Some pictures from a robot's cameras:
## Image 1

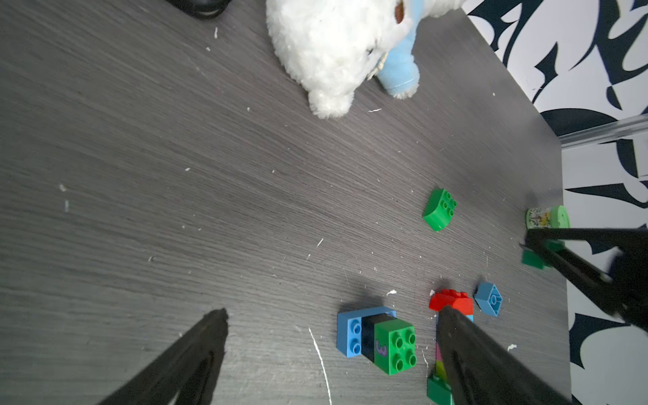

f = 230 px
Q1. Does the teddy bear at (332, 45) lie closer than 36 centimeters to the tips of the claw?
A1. Yes

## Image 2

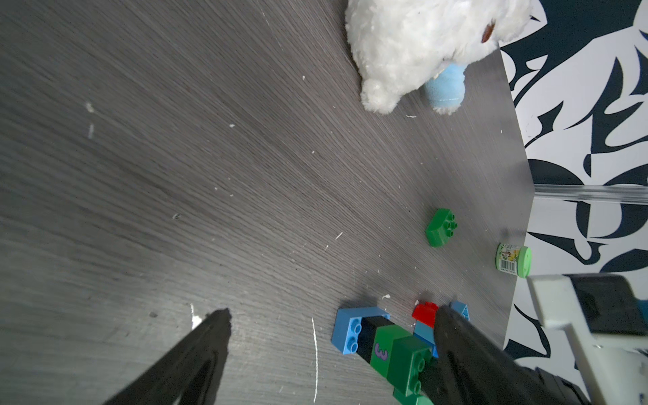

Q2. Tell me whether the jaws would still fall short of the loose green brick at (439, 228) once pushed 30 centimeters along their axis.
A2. No

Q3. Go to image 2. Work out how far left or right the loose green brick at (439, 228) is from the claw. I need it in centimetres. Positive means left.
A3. -15.4

